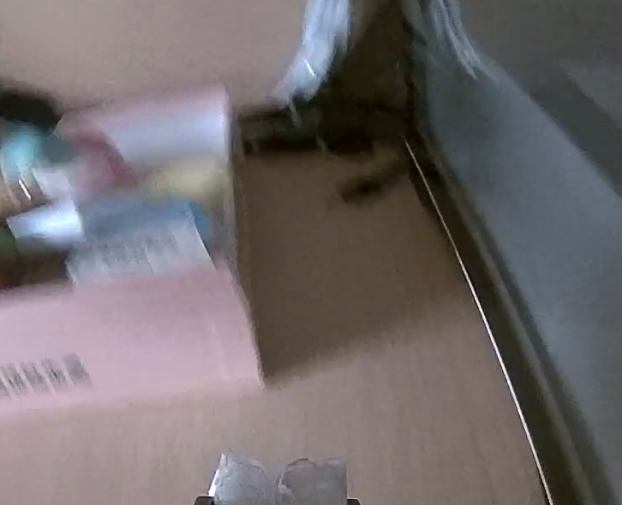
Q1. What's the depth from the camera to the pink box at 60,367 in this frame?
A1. 10.3 in

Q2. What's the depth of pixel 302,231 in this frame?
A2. 14.8 in

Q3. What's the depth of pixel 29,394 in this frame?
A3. 10.6 in

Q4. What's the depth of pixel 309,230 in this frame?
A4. 14.8 in

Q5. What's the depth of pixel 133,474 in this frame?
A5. 9.6 in

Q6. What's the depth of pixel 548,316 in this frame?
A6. 9.0 in

